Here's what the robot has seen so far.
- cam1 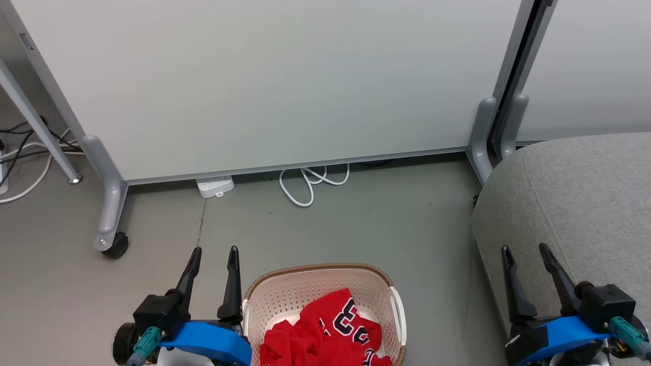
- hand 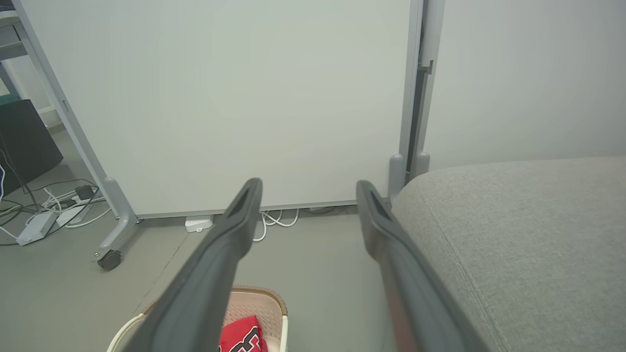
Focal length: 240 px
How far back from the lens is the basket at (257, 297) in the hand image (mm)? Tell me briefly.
476mm.
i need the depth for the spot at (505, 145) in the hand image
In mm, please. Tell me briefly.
Depth: 703mm.
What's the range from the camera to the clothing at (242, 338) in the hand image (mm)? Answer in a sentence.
Its depth is about 467mm.
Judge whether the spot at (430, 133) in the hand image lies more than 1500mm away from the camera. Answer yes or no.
no
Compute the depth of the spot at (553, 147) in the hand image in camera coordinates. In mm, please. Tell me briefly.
696mm from the camera.
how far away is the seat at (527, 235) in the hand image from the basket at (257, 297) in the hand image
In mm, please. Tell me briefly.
About 453mm, straight-line.
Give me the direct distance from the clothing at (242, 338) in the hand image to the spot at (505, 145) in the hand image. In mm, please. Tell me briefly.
About 868mm apart.
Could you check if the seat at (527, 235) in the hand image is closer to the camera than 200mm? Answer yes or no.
no
